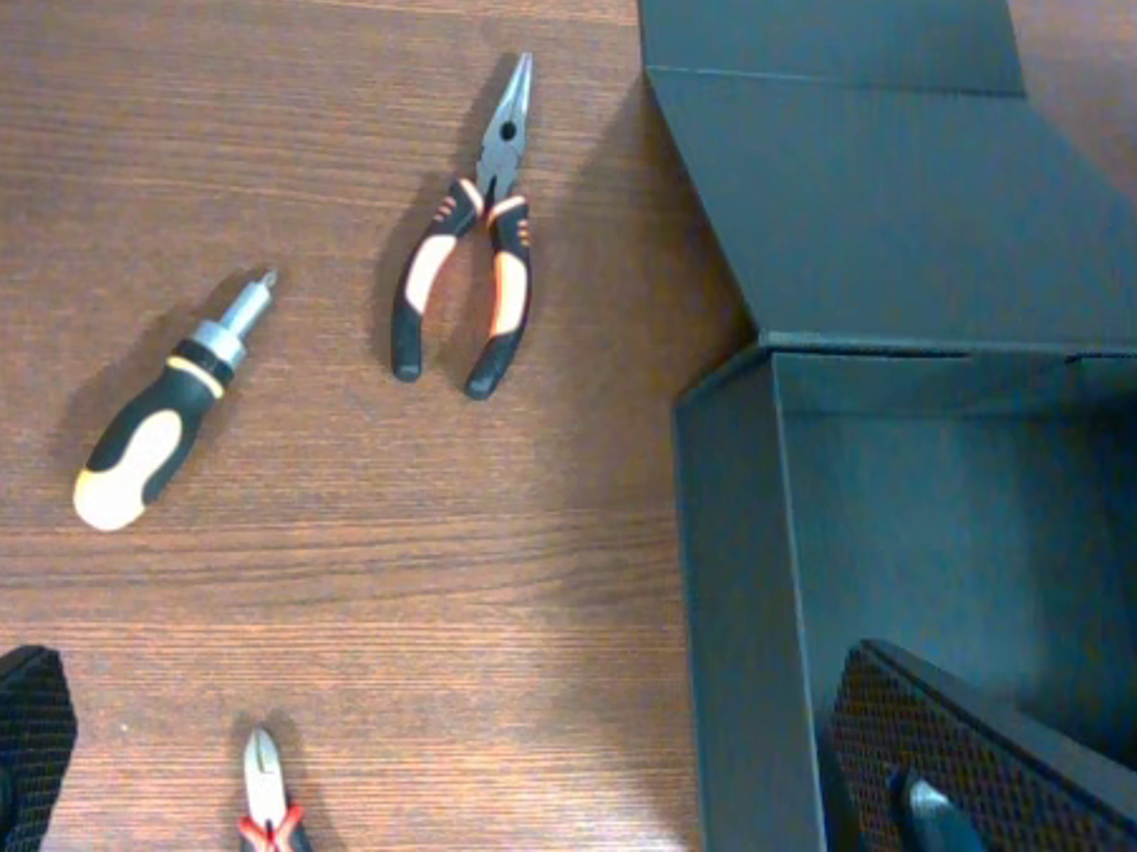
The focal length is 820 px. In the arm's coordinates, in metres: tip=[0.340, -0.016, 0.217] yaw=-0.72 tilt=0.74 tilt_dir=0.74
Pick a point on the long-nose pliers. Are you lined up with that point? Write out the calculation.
Long-nose pliers: pixel (510, 283)
Where the gripper would land if lowered straight down: (392, 648)
Gap right in the image ≈ 0.043 m
Gap up in the image ≈ 0.145 m
Image right, in the arm's axes = (cos(yaw), sin(yaw)) = (cos(-0.72), sin(-0.72)) = (0.752, -0.659)
Image up, in the arm's axes = (-sin(yaw), cos(yaw)) = (0.659, 0.752)
Move = gap right · image right + gap up · image up = 0.043 · (0.752, -0.659) + 0.145 · (0.659, 0.752) = (0.128, 0.081) m
Target = tip + move = (0.340, -0.016) + (0.128, 0.081) = (0.468, 0.065) m
Distance to move = √(0.128² + 0.081²) = 0.151 m
Lined up (within 0.02 m)? 0.151 ≥ 0.02, so no
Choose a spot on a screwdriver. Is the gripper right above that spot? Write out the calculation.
Screwdriver: pixel (167, 404)
Where the gripper would land if lowered straight down: (392, 648)
Gap right in the image ≈ -0.085 m
Gap up in the image ≈ 0.085 m
Image right, in the arm's axes = (cos(yaw), sin(yaw)) = (cos(-0.72), sin(-0.72)) = (0.752, -0.659)
Image up, in the arm's axes = (-sin(yaw), cos(yaw)) = (0.659, 0.752)
Move = gap right · image right + gap up · image up = -0.085 · (0.752, -0.659) + 0.085 · (0.659, 0.752) = (-0.008, 0.120) m
Target = tip + move = (0.340, -0.016) + (-0.008, 0.120) = (0.332, 0.104) m
Distance to move = √((-0.008)² + 0.120²) = 0.120 m
Lined up (within 0.02 m)? 0.120 ≥ 0.02, so no
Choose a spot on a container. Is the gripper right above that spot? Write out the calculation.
Container: pixel (961, 197)
Where the gripper would land if lowered straight down: (392, 648)
Gap right in the image ≈ 0.233 m
Gap up in the image ≈ 0.186 m
Image right, in the arm's axes = (cos(yaw), sin(yaw)) = (cos(-0.72), sin(-0.72)) = (0.752, -0.659)
Image up, in the arm's axes = (-sin(yaw), cos(yaw)) = (0.659, 0.752)
Move = gap right · image right + gap up · image up = 0.233 · (0.752, -0.659) + 0.186 · (0.659, 0.752) = (0.298, -0.014) m
Target = tip + move = (0.340, -0.016) + (0.298, -0.014) = (0.638, -0.030) m
Distance to move = √(0.298² + (-0.014)²) = 0.298 m
Lined up (within 0.02 m)? 0.298 ≥ 0.02, so no
